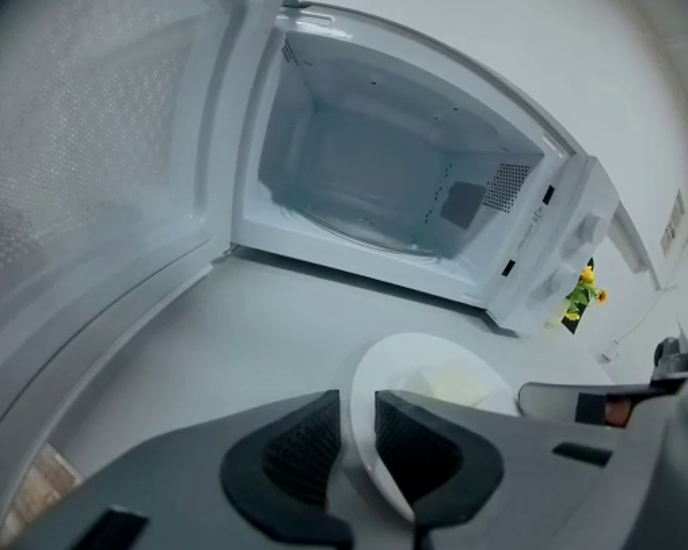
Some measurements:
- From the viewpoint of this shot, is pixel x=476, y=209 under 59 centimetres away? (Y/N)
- Y
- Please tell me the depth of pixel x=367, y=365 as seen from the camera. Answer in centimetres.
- Roughly 12.8 centimetres
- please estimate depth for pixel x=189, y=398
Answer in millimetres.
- Roughly 90 millimetres
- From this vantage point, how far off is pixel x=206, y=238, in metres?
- Roughly 0.153 metres
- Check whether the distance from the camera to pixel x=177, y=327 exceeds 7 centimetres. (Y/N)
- Y
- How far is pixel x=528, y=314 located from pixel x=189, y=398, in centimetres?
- Roughly 35.6 centimetres
